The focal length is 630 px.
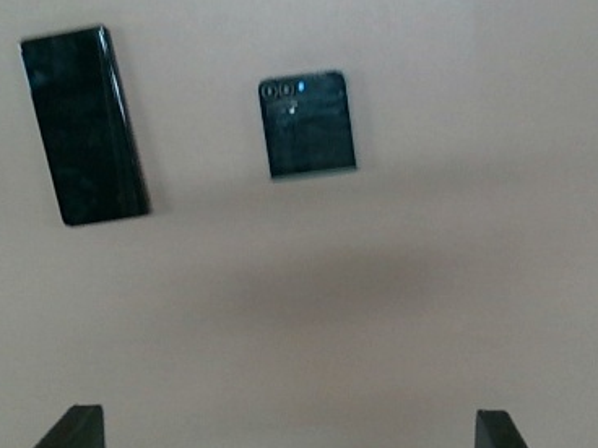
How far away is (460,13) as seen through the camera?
1.580 feet

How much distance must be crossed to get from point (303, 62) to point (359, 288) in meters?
0.199

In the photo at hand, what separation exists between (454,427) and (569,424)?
0.352 feet

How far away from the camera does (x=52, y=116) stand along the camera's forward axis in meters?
0.512

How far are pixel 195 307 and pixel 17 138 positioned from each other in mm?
206

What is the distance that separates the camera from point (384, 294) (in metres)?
0.552

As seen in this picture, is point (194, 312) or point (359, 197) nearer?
point (359, 197)

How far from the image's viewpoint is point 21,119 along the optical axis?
1.720 ft

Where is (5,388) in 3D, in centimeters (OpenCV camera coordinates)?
(-26.6, 14.9, 59.4)

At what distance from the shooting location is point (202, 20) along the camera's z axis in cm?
49.4

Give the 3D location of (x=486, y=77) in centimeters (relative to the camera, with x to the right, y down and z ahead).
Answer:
(15.2, -11.9, 49.5)

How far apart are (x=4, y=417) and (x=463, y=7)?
0.545 metres

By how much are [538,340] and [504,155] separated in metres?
0.173

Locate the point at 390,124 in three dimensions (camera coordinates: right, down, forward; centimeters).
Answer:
(7.6, -8.2, 51.0)

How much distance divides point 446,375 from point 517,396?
7.0 centimetres

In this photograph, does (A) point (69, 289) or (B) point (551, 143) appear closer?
(B) point (551, 143)

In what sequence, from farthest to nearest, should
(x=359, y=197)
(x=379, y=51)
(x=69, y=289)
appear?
1. (x=69, y=289)
2. (x=359, y=197)
3. (x=379, y=51)

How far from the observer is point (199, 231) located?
1.785 feet

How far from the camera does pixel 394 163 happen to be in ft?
1.704

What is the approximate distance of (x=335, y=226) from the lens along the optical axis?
0.537m

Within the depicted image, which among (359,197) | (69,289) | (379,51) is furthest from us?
(69,289)

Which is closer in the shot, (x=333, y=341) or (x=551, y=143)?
(x=551, y=143)

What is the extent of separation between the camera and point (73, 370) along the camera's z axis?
58.6 cm
